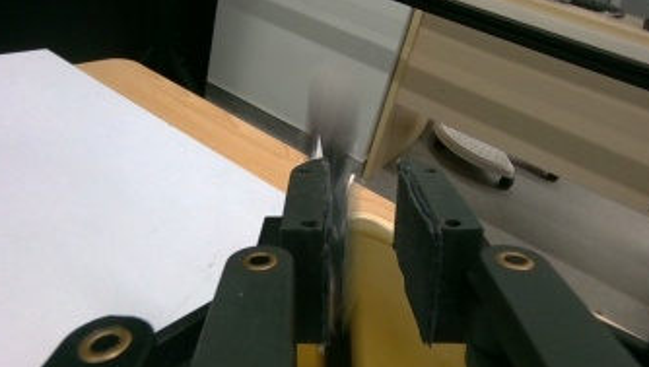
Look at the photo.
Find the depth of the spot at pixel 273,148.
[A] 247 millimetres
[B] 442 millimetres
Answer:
B
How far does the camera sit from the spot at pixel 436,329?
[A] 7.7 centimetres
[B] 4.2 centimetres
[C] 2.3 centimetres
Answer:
A
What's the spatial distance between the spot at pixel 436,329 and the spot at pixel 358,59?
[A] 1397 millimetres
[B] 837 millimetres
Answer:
A
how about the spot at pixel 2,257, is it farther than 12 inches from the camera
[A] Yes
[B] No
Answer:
B
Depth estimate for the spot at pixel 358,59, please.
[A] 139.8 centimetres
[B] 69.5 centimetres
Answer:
A
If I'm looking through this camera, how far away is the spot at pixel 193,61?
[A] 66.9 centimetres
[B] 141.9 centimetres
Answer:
B
